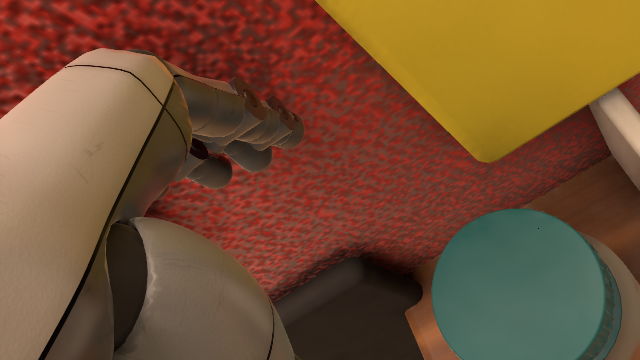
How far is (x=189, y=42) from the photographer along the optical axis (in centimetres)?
21.4

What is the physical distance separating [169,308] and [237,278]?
1.5 centimetres

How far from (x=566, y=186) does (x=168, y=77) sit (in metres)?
0.357

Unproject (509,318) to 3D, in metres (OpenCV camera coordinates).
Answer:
(0.083, 0.061, 0.259)

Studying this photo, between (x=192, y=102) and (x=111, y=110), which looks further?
(x=192, y=102)

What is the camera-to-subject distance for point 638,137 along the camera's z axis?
0.924 feet

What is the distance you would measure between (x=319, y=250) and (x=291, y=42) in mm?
184

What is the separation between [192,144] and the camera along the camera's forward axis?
0.710ft

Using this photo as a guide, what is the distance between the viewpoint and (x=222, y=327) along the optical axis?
10.1 centimetres

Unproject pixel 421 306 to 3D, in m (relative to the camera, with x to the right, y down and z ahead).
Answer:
(0.078, 0.097, 0.453)

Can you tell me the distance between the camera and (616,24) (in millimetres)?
245

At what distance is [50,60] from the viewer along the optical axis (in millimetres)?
201

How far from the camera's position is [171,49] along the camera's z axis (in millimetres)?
213

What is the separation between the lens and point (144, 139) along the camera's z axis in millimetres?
114

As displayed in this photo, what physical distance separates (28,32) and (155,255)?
5.07 inches

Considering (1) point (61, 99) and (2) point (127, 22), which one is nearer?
(1) point (61, 99)

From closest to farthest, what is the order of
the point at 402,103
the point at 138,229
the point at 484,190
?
the point at 138,229
the point at 402,103
the point at 484,190

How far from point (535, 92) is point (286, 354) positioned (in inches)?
7.78

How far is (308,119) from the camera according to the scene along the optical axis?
27.1 cm

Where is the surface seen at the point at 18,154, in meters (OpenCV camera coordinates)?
(-0.048, -0.004, 0.094)

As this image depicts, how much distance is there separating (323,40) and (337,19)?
0.035 m

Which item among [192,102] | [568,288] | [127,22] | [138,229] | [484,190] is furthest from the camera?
[484,190]
